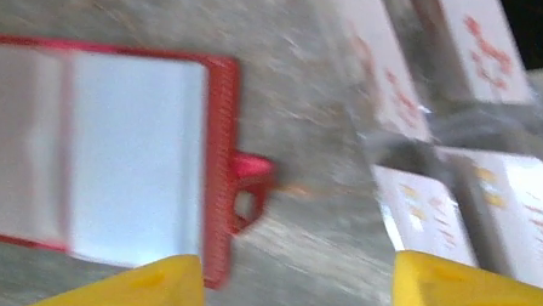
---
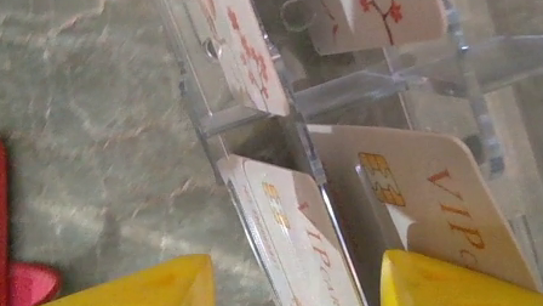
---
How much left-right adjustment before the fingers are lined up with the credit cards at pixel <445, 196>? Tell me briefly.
2.4 cm right, roughly.
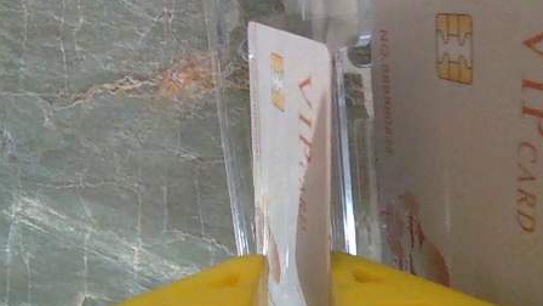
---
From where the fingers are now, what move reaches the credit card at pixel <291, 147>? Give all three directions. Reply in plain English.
0.1 cm left, 2.5 cm up and 0.7 cm forward from the fingertips.
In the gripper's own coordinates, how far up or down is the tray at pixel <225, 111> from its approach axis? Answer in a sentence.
The tray at pixel <225, 111> is 1.2 cm up.
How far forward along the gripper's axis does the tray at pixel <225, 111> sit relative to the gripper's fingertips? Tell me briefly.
The tray at pixel <225, 111>: 4.5 cm.
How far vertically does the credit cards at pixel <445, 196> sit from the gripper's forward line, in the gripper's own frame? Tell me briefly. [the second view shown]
Should be 2.5 cm up.
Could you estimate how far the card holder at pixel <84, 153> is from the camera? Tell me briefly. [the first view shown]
22.7 cm from the camera.
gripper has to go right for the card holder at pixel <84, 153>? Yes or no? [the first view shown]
no
